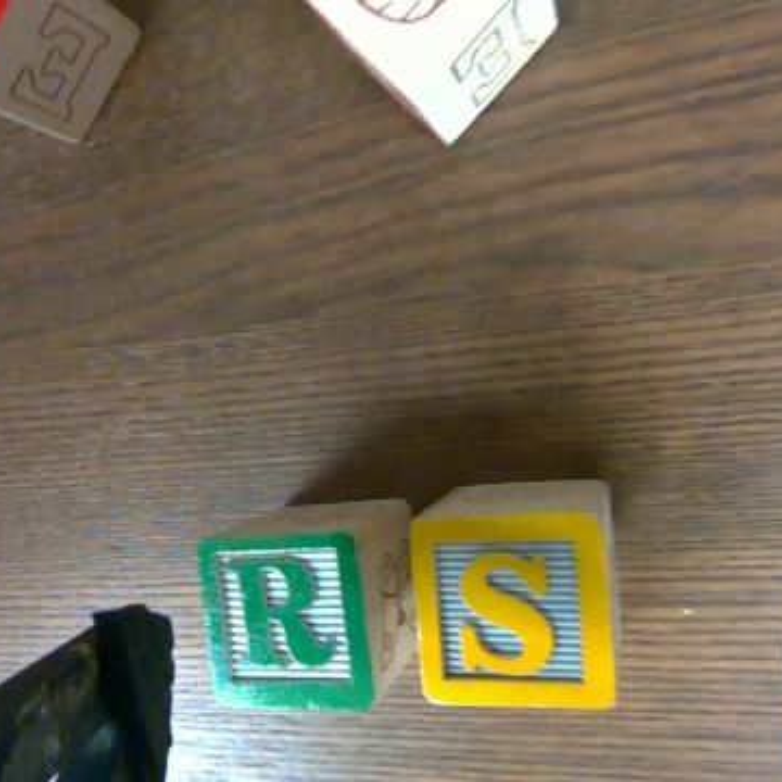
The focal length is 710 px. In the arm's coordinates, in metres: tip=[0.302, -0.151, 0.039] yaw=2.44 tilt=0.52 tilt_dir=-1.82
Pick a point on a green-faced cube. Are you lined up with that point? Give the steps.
Green-faced cube: at (307, 576)
Spot straight below the gripper: (476, 608)
Offset right in the picture ≈ -0.029 m
Offset up in the picture ≈ 0.003 m
Picture right, in the arm's axes = (cos(yaw), sin(yaw)) = (cos(2.44), sin(2.44)) = (-0.764, 0.645)
Picture up, in the arm's axes = (-sin(yaw), cos(yaw)) = (-0.645, -0.764)
Move = offset right × picture right + offset up × picture up = -0.029 × (-0.764, 0.645) + 0.003 × (-0.645, -0.764) = (0.020, -0.021) m
New position = tip + move = (0.302, -0.151) + (0.020, -0.021) = (0.322, -0.172) m
Length of the move = √(0.020² + (-0.021)²) = 0.029 m
Lined up (within 0.02 m)? 0.029 ≥ 0.02, so no
